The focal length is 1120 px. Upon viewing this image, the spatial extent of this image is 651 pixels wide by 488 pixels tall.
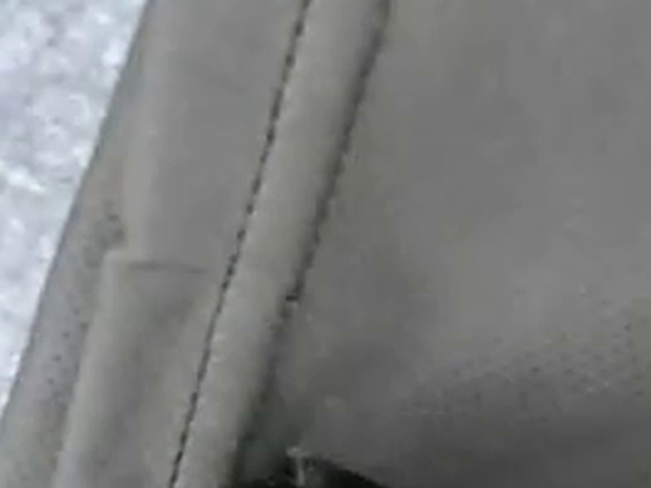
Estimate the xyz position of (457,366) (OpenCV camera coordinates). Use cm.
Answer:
(1.3, 1.2, 11.1)

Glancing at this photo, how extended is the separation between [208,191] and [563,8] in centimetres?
3.7

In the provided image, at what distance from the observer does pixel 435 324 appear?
0.363 ft

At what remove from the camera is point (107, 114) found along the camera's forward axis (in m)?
0.109

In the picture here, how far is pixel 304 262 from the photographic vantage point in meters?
0.110

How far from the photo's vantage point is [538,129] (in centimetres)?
10.7

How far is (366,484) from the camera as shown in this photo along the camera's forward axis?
0.373 ft

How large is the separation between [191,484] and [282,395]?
0.013 metres

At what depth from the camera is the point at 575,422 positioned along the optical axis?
0.370 ft

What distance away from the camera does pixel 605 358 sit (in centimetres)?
11.1

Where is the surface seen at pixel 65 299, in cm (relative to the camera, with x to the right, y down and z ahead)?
(-2.6, 0.6, 11.3)

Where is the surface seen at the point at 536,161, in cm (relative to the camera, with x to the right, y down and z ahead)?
(2.0, -0.8, 10.7)

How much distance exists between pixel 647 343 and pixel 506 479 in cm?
2.0

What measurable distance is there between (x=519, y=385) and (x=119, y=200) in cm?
4.3

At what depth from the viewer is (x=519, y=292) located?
110mm

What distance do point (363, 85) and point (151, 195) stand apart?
0.075 ft

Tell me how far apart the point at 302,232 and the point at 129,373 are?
0.88 inches

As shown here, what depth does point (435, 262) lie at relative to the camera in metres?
0.109
